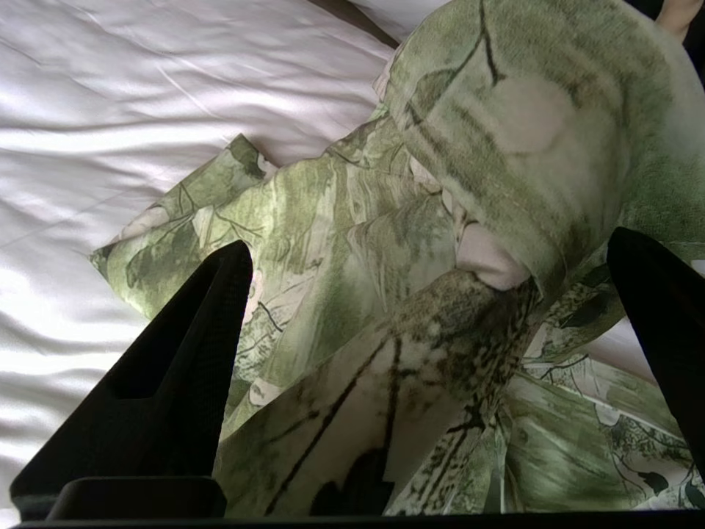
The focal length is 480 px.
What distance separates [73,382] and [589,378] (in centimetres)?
34.3

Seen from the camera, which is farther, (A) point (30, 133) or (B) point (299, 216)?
(A) point (30, 133)

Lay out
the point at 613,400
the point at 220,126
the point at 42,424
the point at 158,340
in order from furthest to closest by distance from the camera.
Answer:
1. the point at 220,126
2. the point at 613,400
3. the point at 42,424
4. the point at 158,340

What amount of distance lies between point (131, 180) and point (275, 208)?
143 millimetres

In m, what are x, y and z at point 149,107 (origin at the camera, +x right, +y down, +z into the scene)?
(-0.166, -0.129, 0.405)

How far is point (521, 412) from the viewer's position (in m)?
0.325

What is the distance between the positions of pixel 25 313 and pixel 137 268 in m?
0.072

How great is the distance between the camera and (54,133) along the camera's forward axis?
0.377m

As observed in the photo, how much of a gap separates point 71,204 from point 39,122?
0.085 m

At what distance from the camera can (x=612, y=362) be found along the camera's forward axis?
35.2 cm

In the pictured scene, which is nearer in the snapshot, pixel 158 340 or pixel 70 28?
pixel 158 340

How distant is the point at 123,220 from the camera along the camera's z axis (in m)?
0.345

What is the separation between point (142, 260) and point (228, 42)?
25.4cm

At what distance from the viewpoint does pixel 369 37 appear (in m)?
0.510

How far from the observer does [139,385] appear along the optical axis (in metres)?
0.077

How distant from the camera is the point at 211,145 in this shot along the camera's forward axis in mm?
391

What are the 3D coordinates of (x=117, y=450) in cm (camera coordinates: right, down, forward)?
(-3.1, 2.5, 6.5)

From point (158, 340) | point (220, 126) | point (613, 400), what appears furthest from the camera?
point (220, 126)

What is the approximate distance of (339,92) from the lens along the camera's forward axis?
0.451m

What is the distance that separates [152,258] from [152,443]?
0.869 ft

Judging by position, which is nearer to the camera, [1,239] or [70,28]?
[1,239]

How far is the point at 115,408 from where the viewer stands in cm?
7.1

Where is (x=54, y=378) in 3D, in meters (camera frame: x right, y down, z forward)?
(-0.174, 0.067, 0.291)
